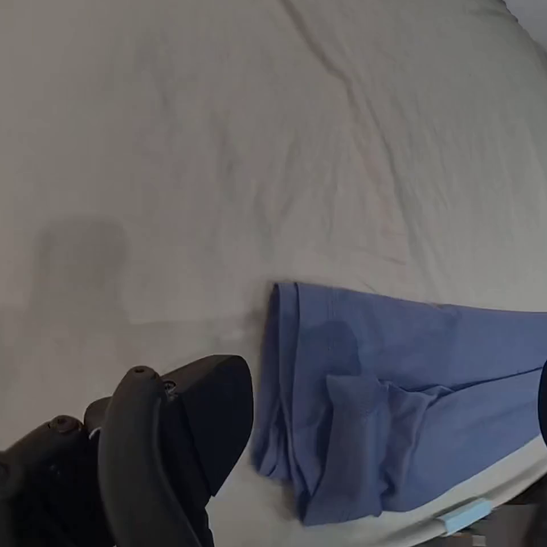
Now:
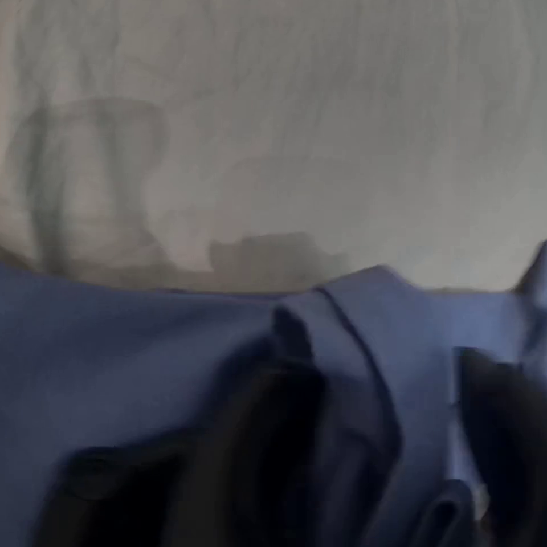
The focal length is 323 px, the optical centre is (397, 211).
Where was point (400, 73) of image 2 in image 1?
[490, 213]
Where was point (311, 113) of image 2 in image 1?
[470, 235]
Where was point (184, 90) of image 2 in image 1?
[440, 230]
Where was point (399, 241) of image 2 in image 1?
[502, 283]
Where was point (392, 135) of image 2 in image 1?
[493, 240]
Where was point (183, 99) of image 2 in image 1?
[441, 234]
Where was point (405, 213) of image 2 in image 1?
[502, 271]
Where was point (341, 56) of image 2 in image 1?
[473, 210]
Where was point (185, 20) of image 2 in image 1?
[432, 203]
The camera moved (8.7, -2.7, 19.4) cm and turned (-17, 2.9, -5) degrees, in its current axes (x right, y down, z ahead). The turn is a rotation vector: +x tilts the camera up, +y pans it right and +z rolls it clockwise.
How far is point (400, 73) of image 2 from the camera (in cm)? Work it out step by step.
Same point in image 1: (490, 213)
Lens distortion: too large to triangulate
Estimated depth ≈ 14.5 cm
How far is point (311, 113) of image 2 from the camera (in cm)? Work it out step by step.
Same point in image 1: (470, 235)
Lens distortion: small
With the camera's turn undone = (470, 235) rotated by (17, -2.9, 5) degrees = (456, 144)
Shift in x = 456 - 311 = 145 px
Pixels from centre = 456 - 397 = 59 px
Depth = (focal length × move right - pixels from centre × move ahead) / shift = (323 × 8.7 - 59 × 19.4) / 145 = (2810.1 - 1144.6) / 145 = 1665.5 / 145 = 11.5 cm
